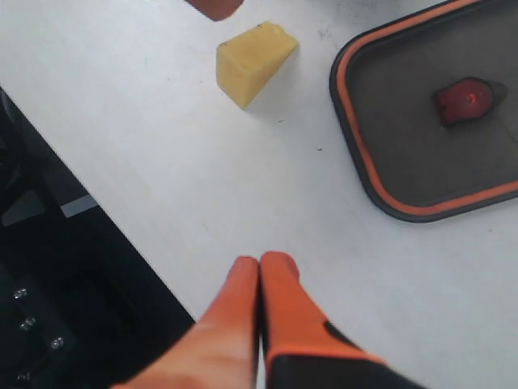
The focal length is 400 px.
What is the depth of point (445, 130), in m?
0.308
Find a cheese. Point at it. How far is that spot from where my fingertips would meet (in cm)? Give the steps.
Where the fingertips would meet: pixel (263, 290), depth ≈ 12.0 cm
Cheese: pixel (248, 60), depth ≈ 29.3 cm
Ahead = object depth - fingertip depth = 29.3 - 12.0 = 17.3 cm
Right of the fingertips ≈ -0.8 cm
Down from the fingertips ≈ -12.0 cm
Distance = √(ahead² + right² + down²) = √(17.3² + (-0.8)² + (-12.0)²) = 21.1 cm
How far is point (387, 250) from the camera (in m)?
0.306
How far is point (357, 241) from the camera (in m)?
0.310
